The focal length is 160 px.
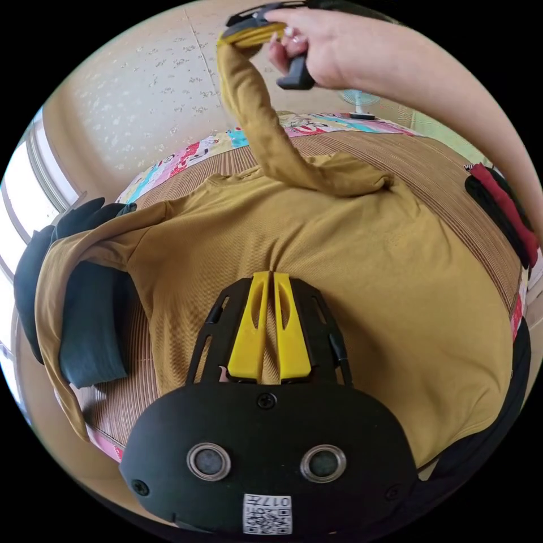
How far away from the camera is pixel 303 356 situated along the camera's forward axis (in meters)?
0.068

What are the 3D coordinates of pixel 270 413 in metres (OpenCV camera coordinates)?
(-0.001, 0.045, 0.042)

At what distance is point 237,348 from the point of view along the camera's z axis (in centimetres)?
7.0

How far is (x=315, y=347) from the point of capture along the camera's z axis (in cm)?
7.1

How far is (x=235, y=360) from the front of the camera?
0.065m

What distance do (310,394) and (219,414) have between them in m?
0.032

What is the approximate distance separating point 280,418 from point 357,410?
0.091ft

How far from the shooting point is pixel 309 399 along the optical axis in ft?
0.150

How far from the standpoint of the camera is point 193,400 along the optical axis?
43mm

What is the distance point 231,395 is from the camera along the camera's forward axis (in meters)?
0.046

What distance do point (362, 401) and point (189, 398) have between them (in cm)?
6.4

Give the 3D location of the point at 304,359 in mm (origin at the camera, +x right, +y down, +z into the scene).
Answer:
(14, 37, 66)

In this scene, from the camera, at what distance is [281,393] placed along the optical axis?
0.157 feet

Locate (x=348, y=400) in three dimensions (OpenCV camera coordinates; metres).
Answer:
(0.027, 0.045, 0.044)

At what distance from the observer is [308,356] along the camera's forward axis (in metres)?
0.068
